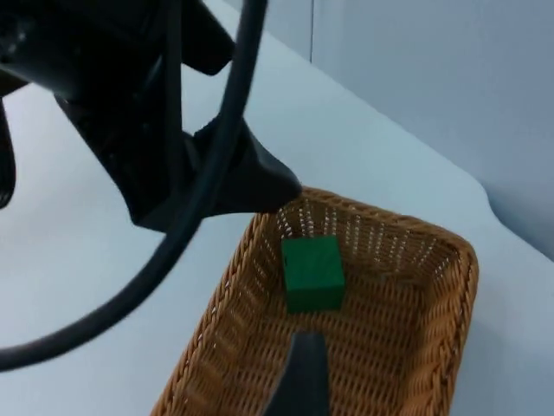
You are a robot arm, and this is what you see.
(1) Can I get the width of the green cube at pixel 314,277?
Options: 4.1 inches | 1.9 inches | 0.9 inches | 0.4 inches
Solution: 1.9 inches
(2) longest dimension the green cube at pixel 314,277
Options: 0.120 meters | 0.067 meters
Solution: 0.067 meters
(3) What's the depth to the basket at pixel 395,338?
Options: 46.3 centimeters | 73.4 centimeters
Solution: 46.3 centimeters
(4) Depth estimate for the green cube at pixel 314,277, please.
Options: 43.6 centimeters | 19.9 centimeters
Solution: 43.6 centimeters
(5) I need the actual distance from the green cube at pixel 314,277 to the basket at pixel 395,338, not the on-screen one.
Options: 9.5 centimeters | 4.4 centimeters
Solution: 9.5 centimeters
